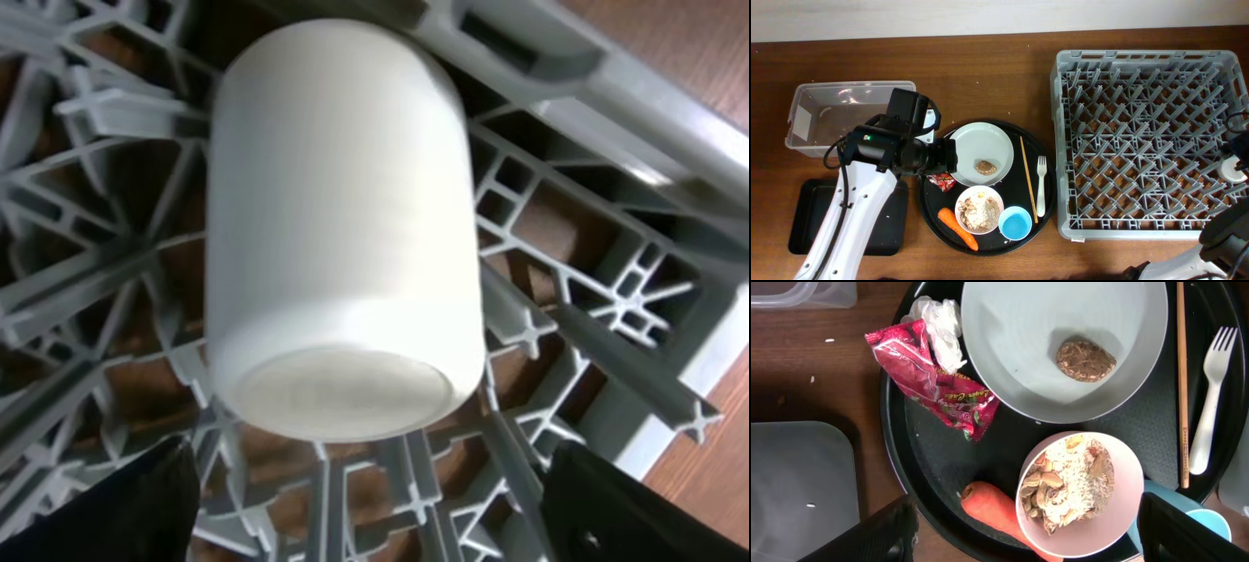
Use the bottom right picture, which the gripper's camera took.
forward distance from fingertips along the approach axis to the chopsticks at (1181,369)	22 cm
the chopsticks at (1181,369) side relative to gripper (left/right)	right
